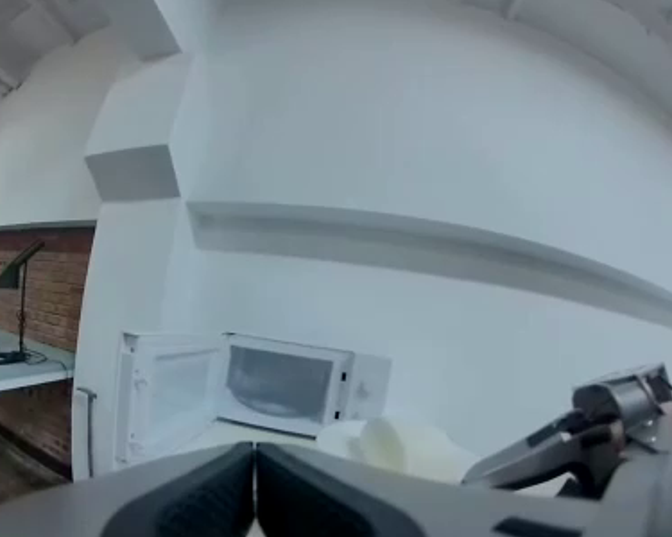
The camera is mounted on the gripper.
the surface at (303, 237) range from camera (centimetres): 108.1
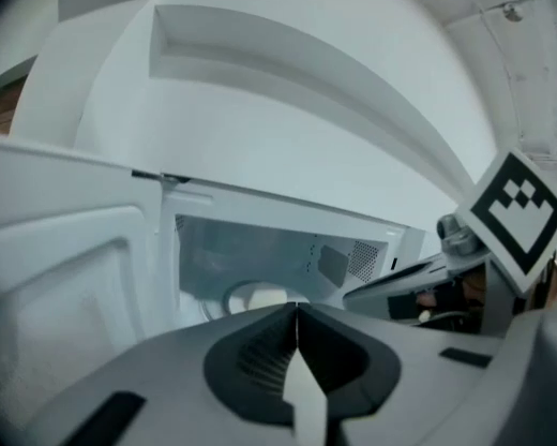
the surface at (348, 302) range from camera (centimetres): 12.6
